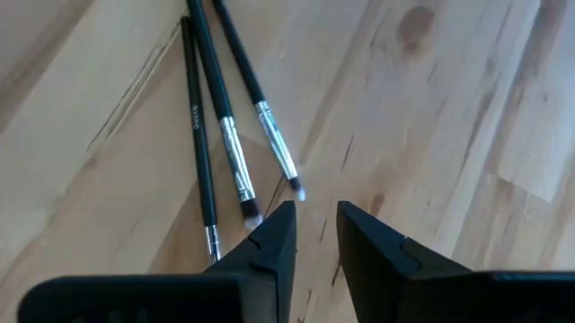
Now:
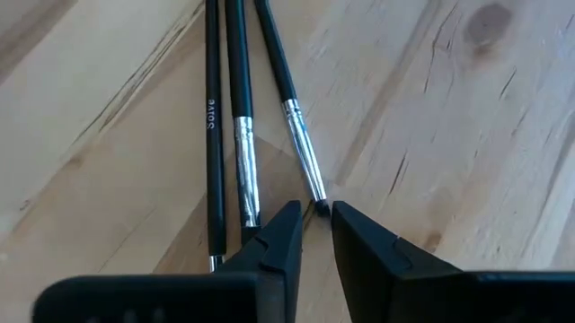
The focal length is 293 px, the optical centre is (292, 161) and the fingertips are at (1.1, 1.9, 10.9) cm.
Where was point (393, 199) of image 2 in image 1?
[345, 172]
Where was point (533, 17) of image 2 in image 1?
[450, 16]
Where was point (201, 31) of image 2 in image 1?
[180, 49]
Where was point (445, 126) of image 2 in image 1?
[383, 111]
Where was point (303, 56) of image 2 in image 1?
[265, 63]
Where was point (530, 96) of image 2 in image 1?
[450, 80]
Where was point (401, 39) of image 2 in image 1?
[344, 43]
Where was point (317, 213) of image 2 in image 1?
[290, 186]
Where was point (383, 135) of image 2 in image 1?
[334, 122]
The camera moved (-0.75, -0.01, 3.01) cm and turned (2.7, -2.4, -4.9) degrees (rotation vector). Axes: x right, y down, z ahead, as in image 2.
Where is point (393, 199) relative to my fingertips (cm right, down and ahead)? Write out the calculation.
Same point in image 1: (345, 172)
Lens distortion: small
Corrected for the turn = (345, 172) rotated by (-2.7, 2.4, 4.9) degrees = (356, 191)
Parallax in x = 356 - 393 = -37 px
Pixels from centre = 356 - 292 = 64 px
Depth = (focal length × move right - pixels from centre × move ahead) / parallax = (293 × (-0.75) - 64 × 3.01) / (-37) = (-219.75 - 192.64) / (-37) = -412.39 / (-37) = 11.1 cm
Right of the camera = (x - centre x) × depth / focal length = (393 - 292) × 11.1 / 293 = 3.8 cm
Down from the camera = (y - centre y) × depth / focal length = (199 - 161) × 11.1 / 293 = 1.4 cm
From the fingertips = (right, down, depth) - fingertips = (3.8, 1.4, 11.1) - (1.1, 1.9, 10.9) = (2.7, -0.5, 0.2) cm
Between the fingers? maybe
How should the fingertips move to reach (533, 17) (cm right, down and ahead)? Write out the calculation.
Same point in image 1: (450, 16)
Lens distortion: small
Corrected for the turn = (450, 16) rotated by (-2.7, 2.4, 4.9) degrees = (474, 44)
Parallax in x = 474 - 533 = -59 px
Pixels from centre = 474 - 292 = 182 px
Depth = (focal length × move right - pixels from centre × move ahead) / parallax = (293 × (-0.75) - 182 × 3.01) / (-59) = (-219.75 - 547.82) / (-59) = -767.57 / (-59) = 13.0 cm
Right of the camera ≈ 10.8 cm
Down from the camera ≈ -6.5 cm
From the fingertips = (right, down, depth) - fingertips = (10.8, -6.5, 13.0) - (1.1, 1.9, 10.9) = (9.7, -8.4, 2.1) cm
Between the fingers? no
